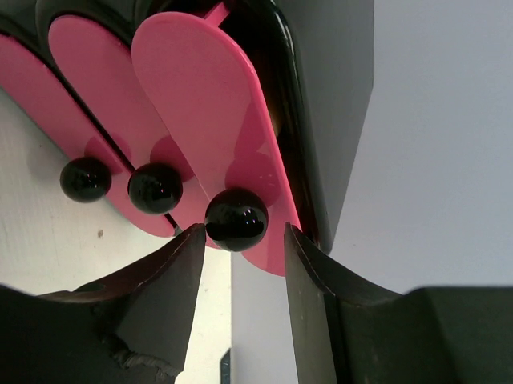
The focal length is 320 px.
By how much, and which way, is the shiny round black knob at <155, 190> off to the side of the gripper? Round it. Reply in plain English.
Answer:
Best guess: 5cm to the left.
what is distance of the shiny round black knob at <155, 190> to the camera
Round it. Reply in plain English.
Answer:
Approximately 17cm.
